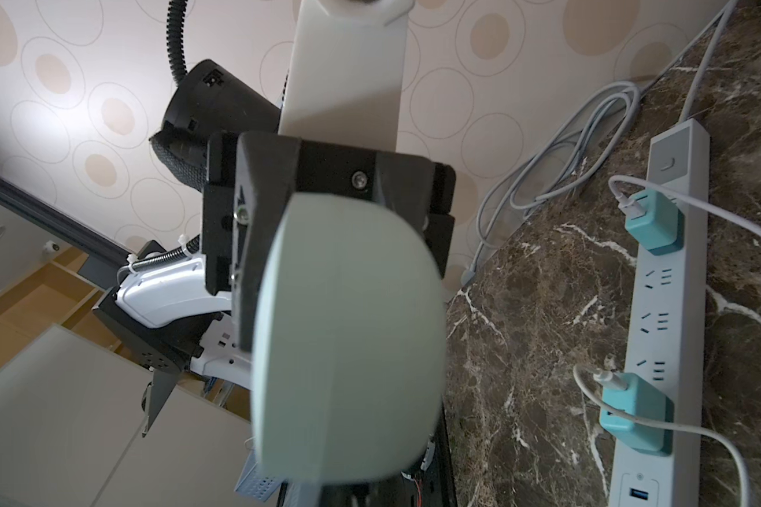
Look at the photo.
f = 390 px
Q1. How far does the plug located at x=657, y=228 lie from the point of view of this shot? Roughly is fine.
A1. 34cm

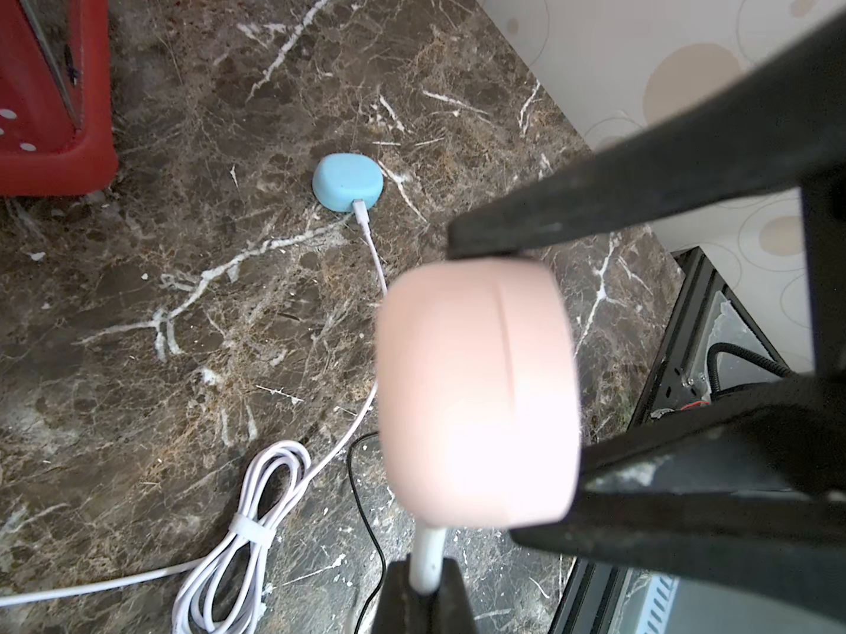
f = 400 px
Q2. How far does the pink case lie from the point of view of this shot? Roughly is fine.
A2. 5cm

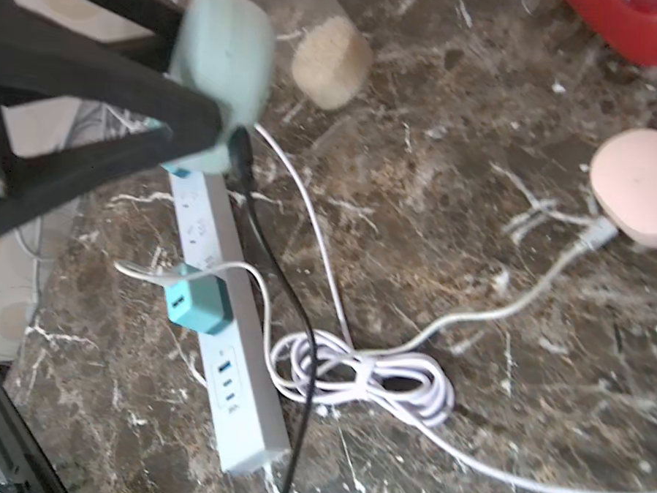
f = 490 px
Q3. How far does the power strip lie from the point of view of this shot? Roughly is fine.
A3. 35cm

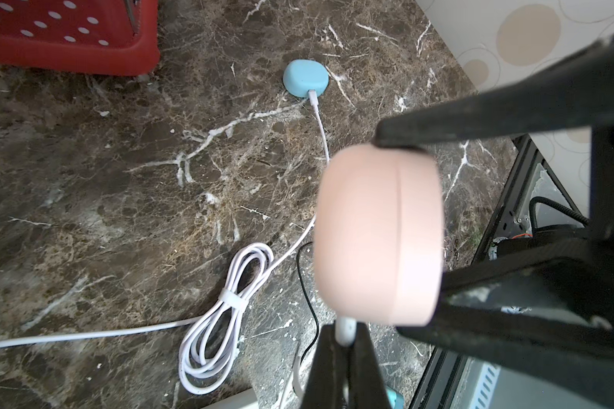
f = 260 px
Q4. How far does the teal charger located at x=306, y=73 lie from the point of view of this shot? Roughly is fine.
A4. 33cm

